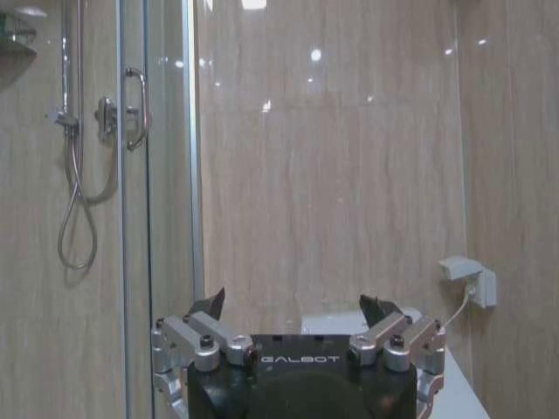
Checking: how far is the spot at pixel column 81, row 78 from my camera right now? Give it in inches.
about 43in
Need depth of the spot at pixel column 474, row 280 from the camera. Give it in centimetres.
about 97cm
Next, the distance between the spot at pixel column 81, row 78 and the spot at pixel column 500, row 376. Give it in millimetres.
about 1720mm
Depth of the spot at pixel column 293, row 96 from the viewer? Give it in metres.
about 1.10m
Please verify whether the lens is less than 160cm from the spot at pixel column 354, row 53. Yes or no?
yes
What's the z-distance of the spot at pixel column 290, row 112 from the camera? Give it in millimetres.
about 1102mm
